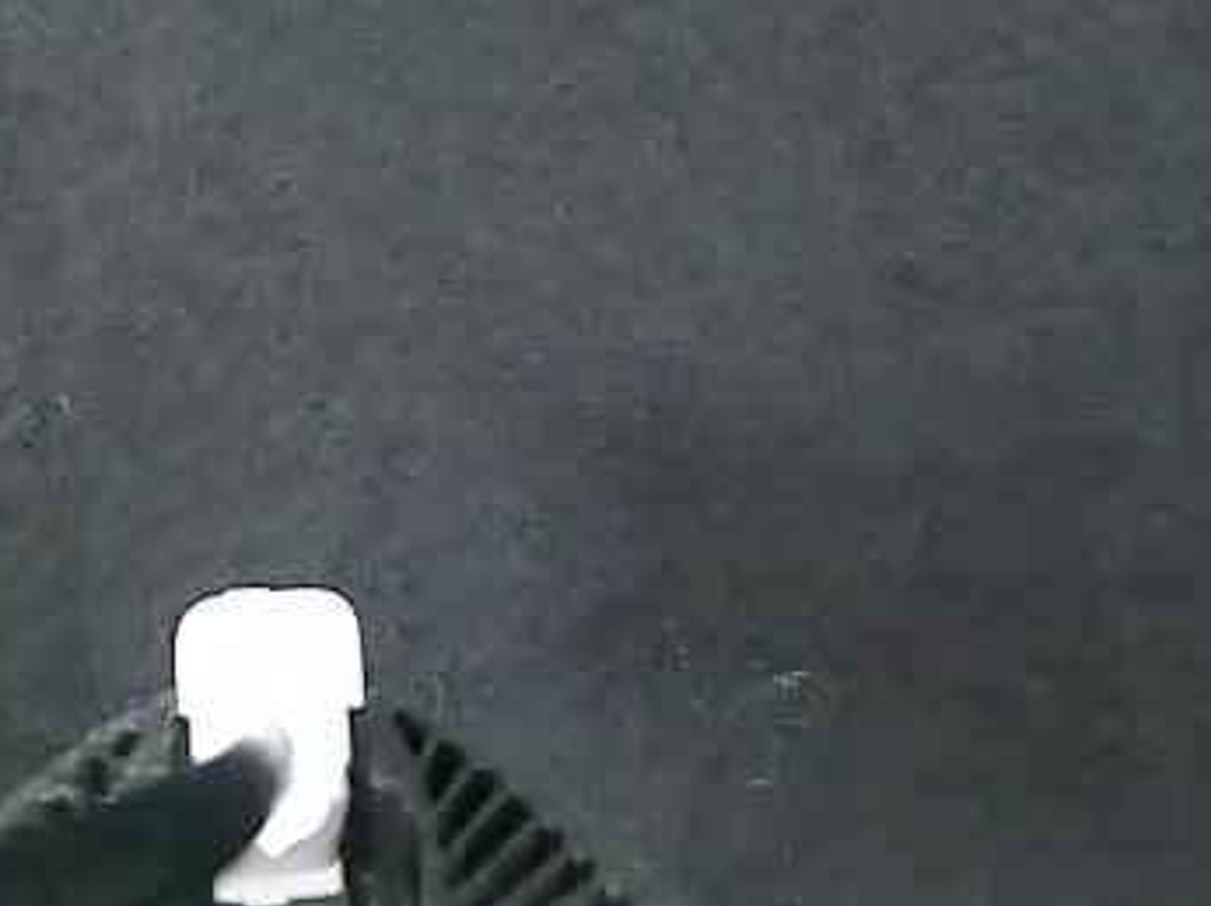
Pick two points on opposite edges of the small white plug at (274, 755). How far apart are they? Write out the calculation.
True size ≈ 2.5 cm
Edges: (262, 584), (286, 902)
Apparent size = √((286 - 262)² + (902 - 584)²) = 319 px
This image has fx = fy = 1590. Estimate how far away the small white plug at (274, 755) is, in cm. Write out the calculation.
Depth = focal length · true size / apparent size = 1590 · 2.5 / 319 = 12.5 cm
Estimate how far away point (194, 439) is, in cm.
19.6
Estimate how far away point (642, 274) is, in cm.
19.1
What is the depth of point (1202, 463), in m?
0.179
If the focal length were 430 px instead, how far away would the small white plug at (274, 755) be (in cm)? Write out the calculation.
Depth = focal length · true size / apparent size = 430 · 2.5 / 319 = 3.4 cm
